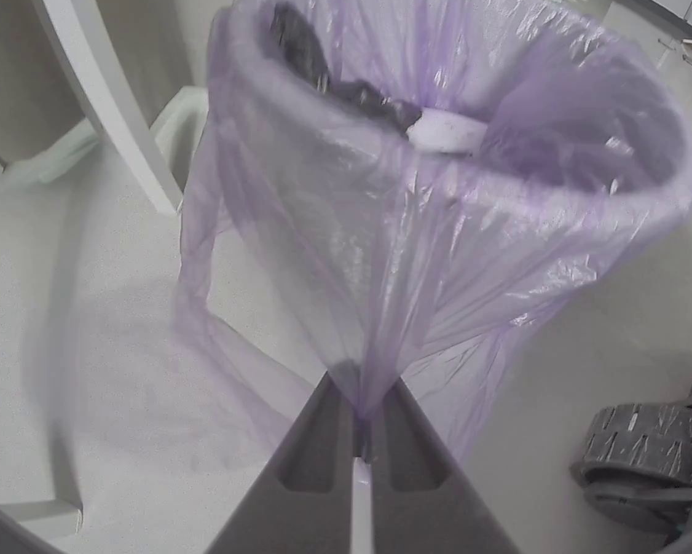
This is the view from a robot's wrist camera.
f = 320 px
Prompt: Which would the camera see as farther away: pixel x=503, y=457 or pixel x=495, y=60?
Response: pixel x=503, y=457

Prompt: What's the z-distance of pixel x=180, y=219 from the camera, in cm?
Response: approx. 32.6 cm

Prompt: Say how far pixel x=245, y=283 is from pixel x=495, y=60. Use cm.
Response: approx. 28.3 cm

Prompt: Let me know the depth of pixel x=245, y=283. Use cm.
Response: approx. 30.0 cm

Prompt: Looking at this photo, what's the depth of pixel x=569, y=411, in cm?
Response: approx. 25.6 cm

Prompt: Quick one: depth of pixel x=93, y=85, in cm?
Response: approx. 17.1 cm

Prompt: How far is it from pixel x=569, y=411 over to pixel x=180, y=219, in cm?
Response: approx. 43.5 cm

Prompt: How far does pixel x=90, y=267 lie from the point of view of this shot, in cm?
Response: approx. 29.4 cm

